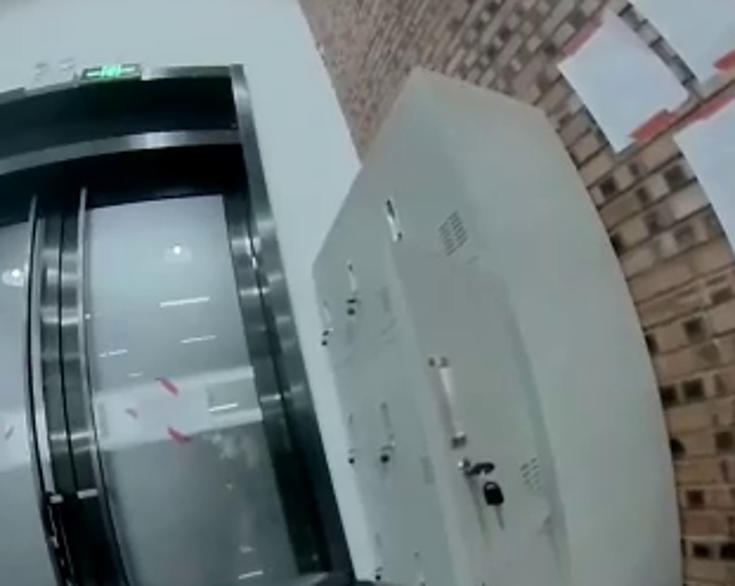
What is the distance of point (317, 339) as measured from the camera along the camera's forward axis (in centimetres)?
141.9

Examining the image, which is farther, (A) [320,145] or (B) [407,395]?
(A) [320,145]

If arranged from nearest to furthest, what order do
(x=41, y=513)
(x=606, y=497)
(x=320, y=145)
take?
(x=606, y=497) → (x=41, y=513) → (x=320, y=145)

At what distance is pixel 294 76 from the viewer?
7.406 ft

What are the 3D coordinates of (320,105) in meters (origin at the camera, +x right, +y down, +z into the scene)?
(-0.277, -1.175, 2.185)

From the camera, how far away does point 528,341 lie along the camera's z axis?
21.54 inches

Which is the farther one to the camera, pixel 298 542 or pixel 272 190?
pixel 272 190

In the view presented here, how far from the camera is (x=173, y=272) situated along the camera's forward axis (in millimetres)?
1560

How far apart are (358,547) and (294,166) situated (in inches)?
70.45

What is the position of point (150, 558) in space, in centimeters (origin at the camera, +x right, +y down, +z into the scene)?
(-85.9, 98.8, 97.9)

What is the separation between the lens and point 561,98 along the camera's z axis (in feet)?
2.930

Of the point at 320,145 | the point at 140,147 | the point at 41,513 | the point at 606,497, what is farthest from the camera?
the point at 320,145

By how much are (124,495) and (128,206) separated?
138.0 centimetres

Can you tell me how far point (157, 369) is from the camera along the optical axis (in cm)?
133.8

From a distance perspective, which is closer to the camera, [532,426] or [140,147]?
[532,426]

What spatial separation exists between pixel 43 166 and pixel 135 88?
0.734 m

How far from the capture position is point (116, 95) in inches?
68.57

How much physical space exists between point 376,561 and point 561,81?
5.355ft

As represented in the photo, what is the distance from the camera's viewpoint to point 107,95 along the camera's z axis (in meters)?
1.708

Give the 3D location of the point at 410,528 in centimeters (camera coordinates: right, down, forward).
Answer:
(13.0, 65.2, 85.1)

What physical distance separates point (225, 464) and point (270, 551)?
1.351ft

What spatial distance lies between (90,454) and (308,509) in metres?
0.918

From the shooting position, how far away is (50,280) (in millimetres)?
1310
